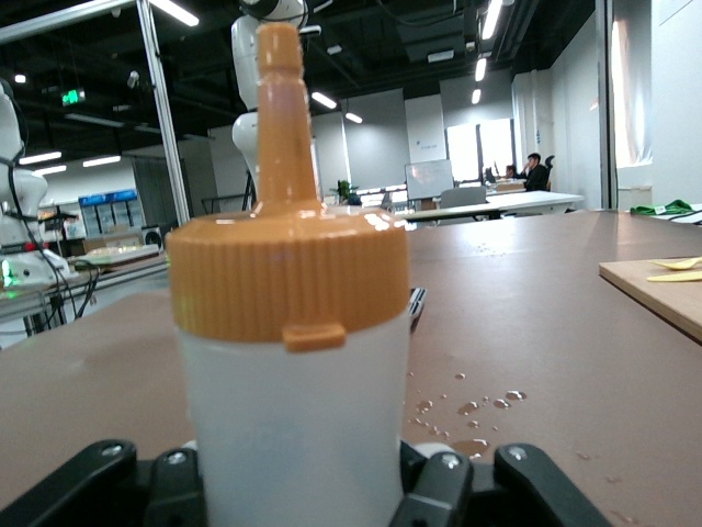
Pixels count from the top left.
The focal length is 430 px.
**Question:** Distance between the point at 422,326 and the point at 428,415 please
I need it in mm. Format: JSON
**Answer:** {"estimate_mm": 209}

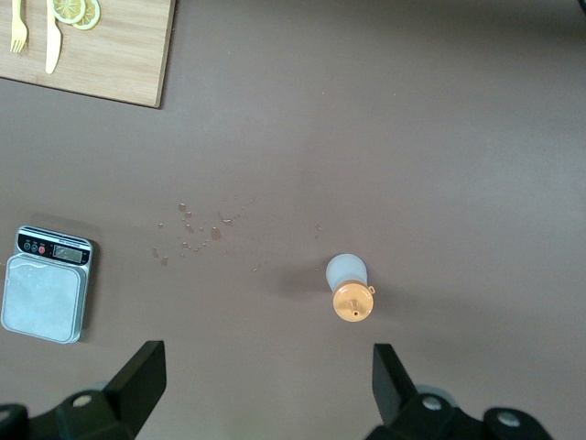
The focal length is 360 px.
**Question:** Distance between the point at 312,57 and the point at 238,412 please
I need it in mm. Format: JSON
**Answer:** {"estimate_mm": 660}

